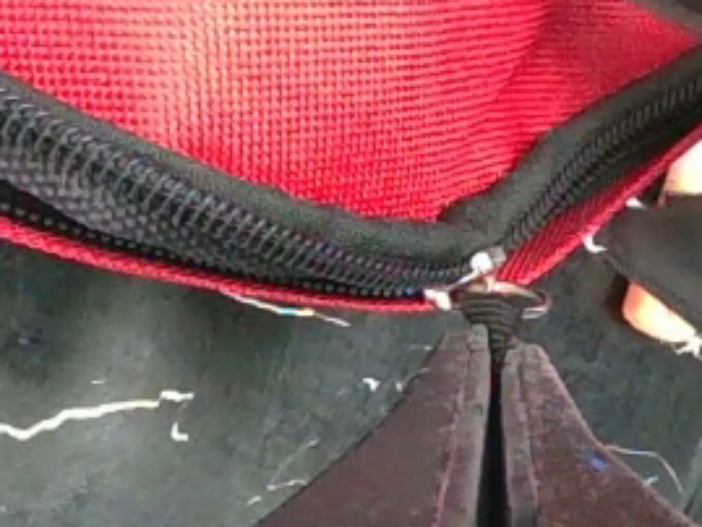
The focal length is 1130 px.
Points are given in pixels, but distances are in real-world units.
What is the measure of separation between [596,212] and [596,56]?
0.02 m

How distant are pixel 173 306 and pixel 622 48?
114mm

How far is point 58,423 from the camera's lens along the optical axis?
22.9 centimetres

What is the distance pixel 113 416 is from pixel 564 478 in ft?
0.51

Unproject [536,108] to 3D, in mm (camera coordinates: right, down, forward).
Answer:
(27, -22, 157)

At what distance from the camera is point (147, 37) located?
0.12 metres

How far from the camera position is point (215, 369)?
0.801 ft

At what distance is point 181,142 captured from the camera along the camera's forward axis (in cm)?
12.7

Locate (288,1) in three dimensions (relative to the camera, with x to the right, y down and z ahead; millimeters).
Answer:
(-7, -29, 128)

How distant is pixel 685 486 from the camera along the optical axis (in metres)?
0.33

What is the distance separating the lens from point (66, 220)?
125 mm

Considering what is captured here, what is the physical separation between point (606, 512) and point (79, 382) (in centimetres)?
16.3

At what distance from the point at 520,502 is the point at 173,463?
164mm

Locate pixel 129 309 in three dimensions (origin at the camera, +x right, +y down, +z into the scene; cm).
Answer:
(-4.3, 0.9, 23.3)

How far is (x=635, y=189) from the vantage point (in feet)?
0.52

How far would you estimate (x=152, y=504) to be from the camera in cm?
24.2

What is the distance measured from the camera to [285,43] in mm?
129

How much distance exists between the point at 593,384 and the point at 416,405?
196mm
